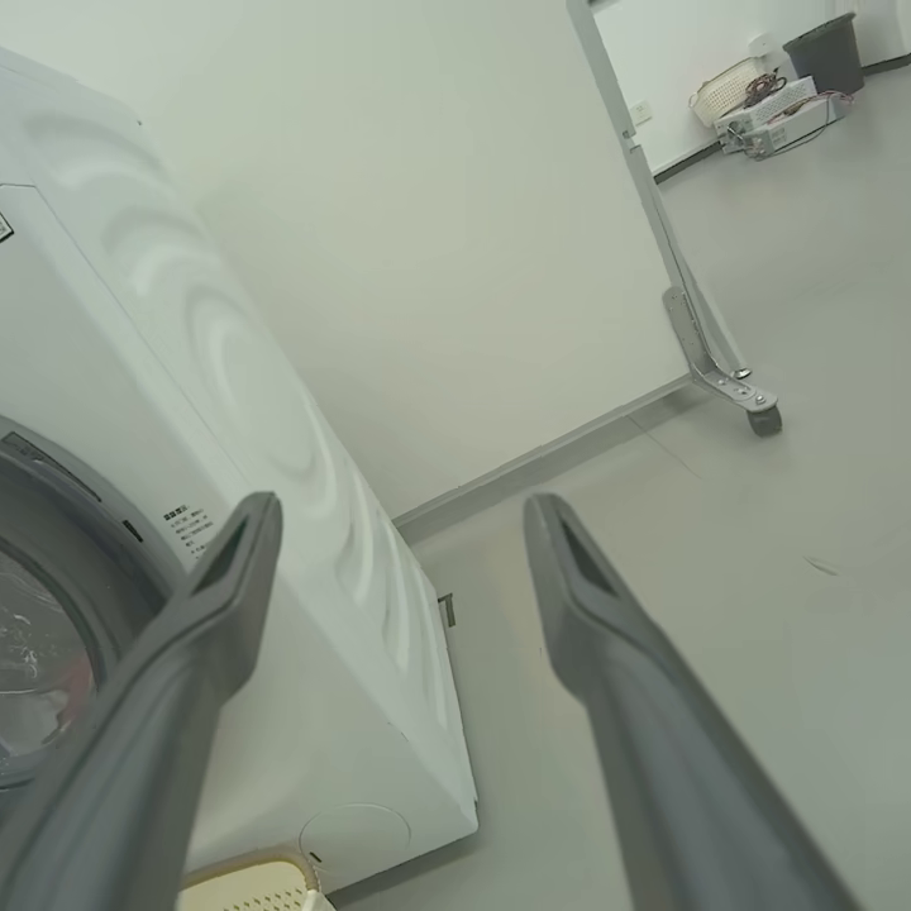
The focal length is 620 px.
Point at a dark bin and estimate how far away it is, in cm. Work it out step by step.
Location: (820, 52)
Edge pixels: (801, 77), (857, 49)
Size in pixels = √((857 - 801)² + (77 - 49)²) = 63 px
True size ≈ 23.2 cm
Depth = focal length × true size / size in pixels = 620 × 23.2 / 63 = 228.3 cm
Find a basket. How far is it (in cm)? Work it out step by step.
Location: (719, 96)
Edge pixels: (696, 114), (760, 64)
Size in pixels = √((760 - 696)² + (114 - 64)²) = 81 px
True size ≈ 31.8 cm
Depth = focal length × true size / size in pixels = 620 × 31.8 / 81 = 243.4 cm
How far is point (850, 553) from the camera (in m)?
0.710
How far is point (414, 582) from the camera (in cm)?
92.2
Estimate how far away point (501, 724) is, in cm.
76.6
